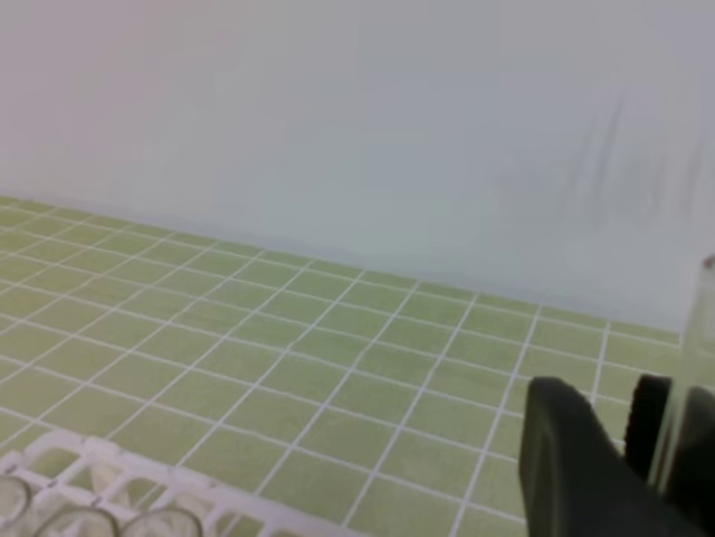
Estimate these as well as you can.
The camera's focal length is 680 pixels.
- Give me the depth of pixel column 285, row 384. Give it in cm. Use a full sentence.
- Relative to the camera, pixel column 285, row 384 sits at a depth of 42.3 cm.
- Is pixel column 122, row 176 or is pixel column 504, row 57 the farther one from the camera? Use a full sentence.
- Comparing pixel column 504, row 57 and pixel column 122, row 176, the more distant object is pixel column 122, row 176.
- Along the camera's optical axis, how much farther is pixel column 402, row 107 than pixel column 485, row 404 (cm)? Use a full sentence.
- Seen from the camera, pixel column 402, row 107 lies further off than pixel column 485, row 404 by about 9.3 cm.
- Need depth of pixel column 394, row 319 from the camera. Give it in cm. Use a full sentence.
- The range from the camera to pixel column 394, row 319 is 49.9 cm.
